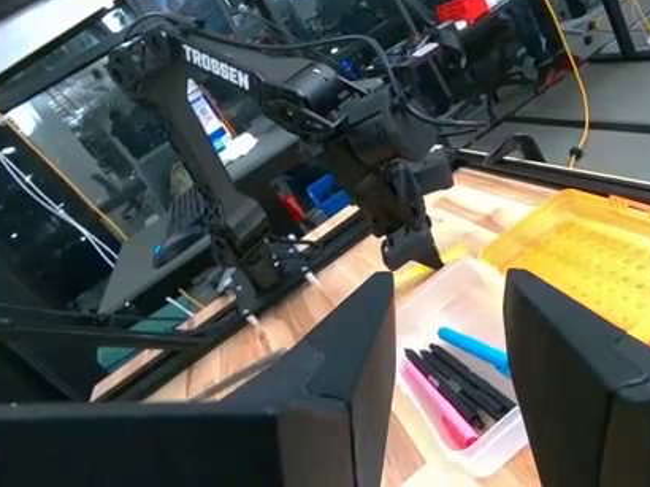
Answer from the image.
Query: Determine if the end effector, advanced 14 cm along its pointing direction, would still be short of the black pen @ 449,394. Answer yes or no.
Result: yes
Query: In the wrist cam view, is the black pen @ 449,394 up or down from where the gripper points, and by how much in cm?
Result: down: 24.9 cm
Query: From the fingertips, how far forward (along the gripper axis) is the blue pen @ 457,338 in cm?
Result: about 30.4 cm
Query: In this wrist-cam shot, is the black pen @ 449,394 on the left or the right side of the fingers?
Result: right
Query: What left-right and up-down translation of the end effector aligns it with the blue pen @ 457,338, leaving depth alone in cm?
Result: right: 4.3 cm / down: 23.1 cm
